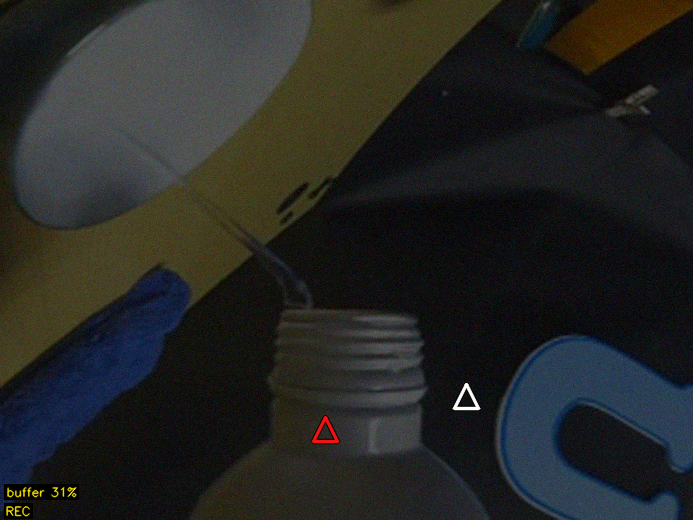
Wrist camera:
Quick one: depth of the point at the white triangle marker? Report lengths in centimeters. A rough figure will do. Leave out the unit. 56
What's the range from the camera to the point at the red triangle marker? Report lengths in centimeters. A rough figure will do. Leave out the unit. 9
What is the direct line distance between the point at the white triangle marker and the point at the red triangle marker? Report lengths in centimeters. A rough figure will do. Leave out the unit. 51
